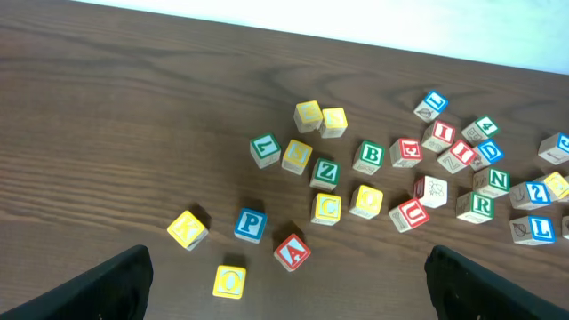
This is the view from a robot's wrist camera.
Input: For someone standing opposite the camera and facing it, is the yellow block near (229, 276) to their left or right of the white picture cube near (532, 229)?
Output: Right
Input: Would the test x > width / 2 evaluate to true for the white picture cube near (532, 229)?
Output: Yes
